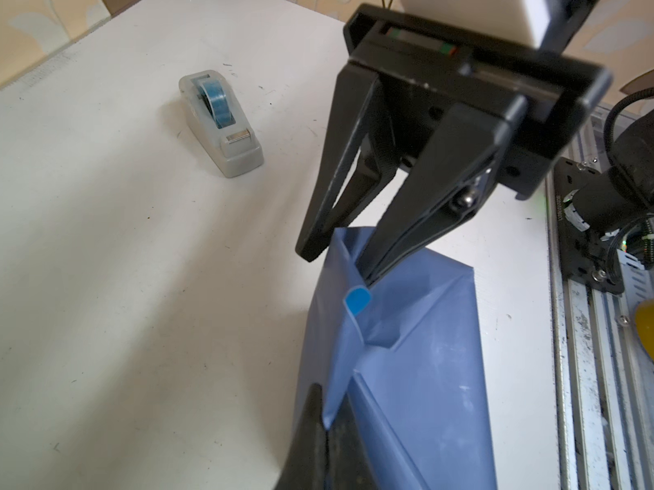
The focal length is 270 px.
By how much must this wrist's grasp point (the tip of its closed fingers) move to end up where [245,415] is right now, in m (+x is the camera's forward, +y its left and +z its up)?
(0.131, 0.067, -0.080)

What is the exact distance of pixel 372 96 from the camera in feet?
0.377

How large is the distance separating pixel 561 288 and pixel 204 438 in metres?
0.403

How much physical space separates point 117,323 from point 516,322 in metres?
0.396

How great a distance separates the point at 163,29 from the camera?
440mm

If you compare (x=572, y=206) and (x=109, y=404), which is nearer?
(x=109, y=404)

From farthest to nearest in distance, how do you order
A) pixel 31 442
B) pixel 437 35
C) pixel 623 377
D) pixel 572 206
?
pixel 572 206 > pixel 623 377 > pixel 31 442 > pixel 437 35

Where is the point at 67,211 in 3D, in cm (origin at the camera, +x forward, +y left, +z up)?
(28.1, 26.6, 3.2)

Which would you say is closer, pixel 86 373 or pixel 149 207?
pixel 86 373

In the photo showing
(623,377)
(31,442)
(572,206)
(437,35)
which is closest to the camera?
(437,35)

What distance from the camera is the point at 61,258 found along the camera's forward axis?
0.259 metres

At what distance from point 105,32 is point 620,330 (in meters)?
0.788

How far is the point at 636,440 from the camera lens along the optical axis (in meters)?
0.257

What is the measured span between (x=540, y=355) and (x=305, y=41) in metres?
0.550

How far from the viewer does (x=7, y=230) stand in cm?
26.5

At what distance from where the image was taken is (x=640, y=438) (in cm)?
25.8

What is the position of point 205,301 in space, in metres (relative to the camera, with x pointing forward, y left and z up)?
(0.260, 0.115, -0.050)

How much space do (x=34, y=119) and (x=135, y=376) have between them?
1.067 ft

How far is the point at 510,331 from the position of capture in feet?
0.956

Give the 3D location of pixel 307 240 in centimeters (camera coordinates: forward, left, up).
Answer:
(13.4, 1.0, 0.2)

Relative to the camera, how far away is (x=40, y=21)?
1.245 ft

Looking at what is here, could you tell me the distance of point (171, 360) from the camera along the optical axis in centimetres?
23.5

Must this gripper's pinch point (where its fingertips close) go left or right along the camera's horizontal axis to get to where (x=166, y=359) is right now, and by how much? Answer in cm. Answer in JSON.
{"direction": "left", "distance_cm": 13.7}

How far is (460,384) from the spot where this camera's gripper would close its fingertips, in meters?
0.088

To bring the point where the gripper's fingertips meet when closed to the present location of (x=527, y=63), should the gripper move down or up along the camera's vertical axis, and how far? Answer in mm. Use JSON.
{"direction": "up", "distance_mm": 109}

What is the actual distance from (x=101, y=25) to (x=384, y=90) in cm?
54.6

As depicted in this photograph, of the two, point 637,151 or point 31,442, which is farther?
point 637,151
